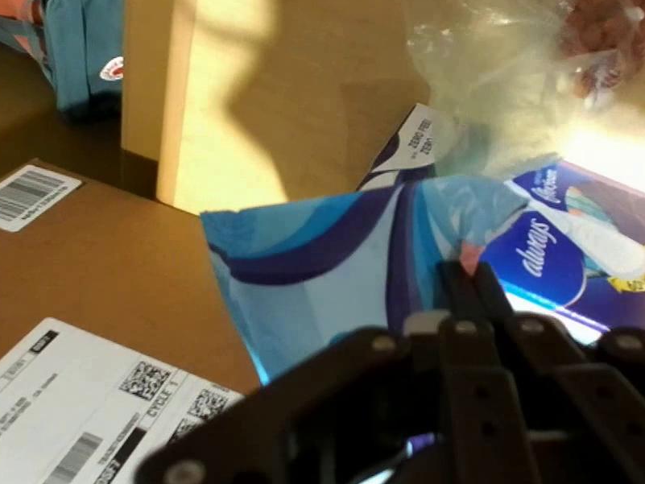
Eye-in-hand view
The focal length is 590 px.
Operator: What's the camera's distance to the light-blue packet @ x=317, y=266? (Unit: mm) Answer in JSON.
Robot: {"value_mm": 178}
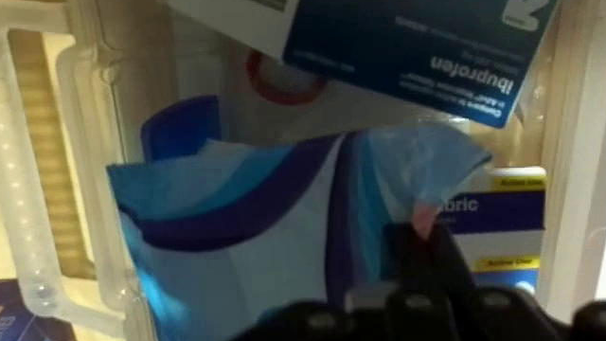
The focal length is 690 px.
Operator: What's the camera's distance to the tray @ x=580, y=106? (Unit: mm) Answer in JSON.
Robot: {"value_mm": 244}
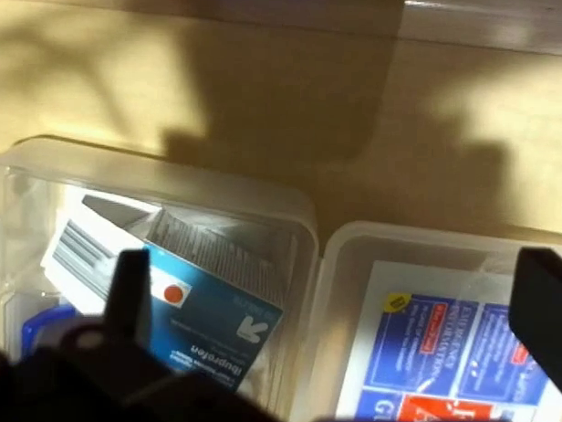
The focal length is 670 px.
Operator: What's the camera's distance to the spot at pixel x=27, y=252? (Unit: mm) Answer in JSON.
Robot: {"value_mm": 343}
